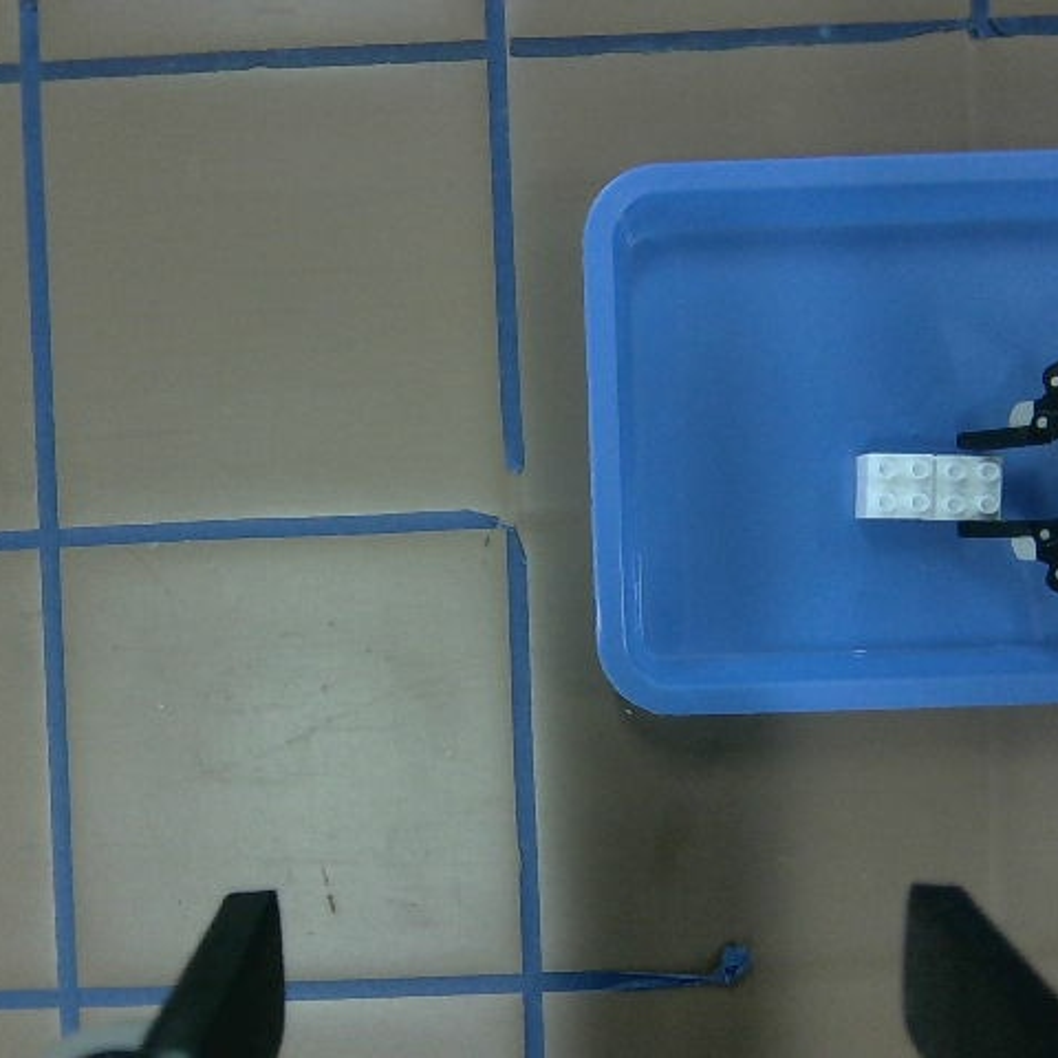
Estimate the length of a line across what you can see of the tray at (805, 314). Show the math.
Actual size ≈ 26.5 cm
Edges: (891, 156), (909, 707)
Size in pixels = √((909 - 891)² + (707 - 156)²) = 551 px
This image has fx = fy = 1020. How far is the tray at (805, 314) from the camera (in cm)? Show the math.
Depth = focal length × actual size / size in pixels = 1020 × 26.5 / 551 = 49.1 cm
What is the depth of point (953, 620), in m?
0.520
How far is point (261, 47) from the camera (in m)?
0.527
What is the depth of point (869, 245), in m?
0.518
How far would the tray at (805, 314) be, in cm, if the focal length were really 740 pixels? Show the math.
Depth = focal length × actual size / size in pixels = 740 × 26.5 / 551 = 35.6 cm
